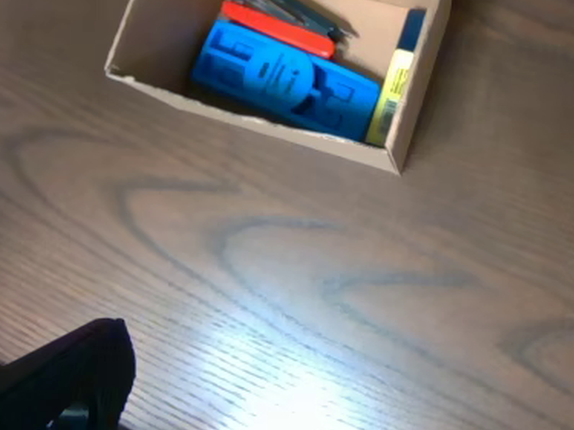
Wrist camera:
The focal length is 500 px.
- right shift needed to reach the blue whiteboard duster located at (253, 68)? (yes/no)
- no
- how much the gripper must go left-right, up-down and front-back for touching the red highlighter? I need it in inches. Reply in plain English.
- For the tool tip to get to the red highlighter, move it 2.8 in left, 0.5 in up and 12.7 in forward.
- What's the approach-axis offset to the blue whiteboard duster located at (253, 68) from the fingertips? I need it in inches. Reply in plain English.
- The blue whiteboard duster located at (253, 68) lies ahead of the gripper tips, along the gripper axis, by 11.9 in.
